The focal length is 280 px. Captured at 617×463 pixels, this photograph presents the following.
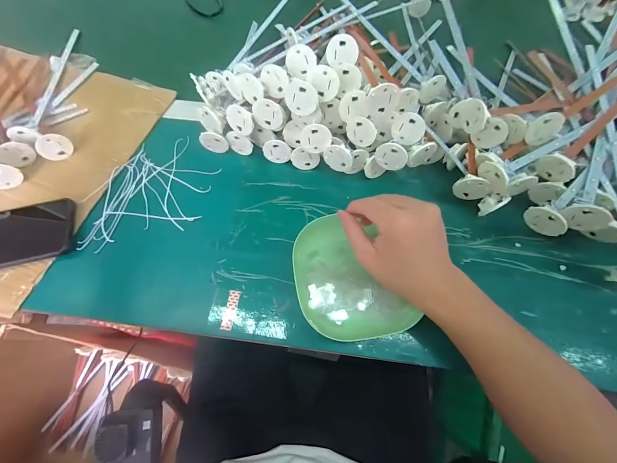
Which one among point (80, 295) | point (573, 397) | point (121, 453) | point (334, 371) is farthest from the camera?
point (334, 371)

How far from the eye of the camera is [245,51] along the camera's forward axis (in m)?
0.471

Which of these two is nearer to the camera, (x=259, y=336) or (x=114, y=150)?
(x=259, y=336)

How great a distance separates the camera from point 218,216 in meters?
0.367

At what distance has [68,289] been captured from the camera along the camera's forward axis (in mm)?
335

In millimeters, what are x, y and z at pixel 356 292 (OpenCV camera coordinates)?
(55, 71, 323)

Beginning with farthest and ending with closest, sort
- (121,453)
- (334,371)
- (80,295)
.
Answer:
1. (334,371)
2. (121,453)
3. (80,295)

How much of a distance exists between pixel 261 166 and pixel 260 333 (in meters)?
0.226

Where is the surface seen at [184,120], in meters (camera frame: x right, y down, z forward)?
(-0.193, -0.172, 0.432)

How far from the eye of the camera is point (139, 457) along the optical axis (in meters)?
0.375

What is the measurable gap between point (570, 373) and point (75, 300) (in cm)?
51.2

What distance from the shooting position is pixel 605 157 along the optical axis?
1.033 feet

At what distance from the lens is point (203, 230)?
36.0 centimetres

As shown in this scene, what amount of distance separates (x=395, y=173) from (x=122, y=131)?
1.371ft

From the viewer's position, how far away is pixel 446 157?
1.237 ft

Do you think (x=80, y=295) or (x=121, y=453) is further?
(x=121, y=453)

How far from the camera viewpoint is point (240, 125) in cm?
35.3

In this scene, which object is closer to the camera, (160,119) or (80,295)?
(80,295)

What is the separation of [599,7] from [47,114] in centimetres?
101.7

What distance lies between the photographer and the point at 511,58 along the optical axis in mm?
490

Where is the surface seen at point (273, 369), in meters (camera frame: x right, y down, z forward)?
(-0.070, 0.275, 0.557)

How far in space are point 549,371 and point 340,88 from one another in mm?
356

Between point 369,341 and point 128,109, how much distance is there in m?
0.489
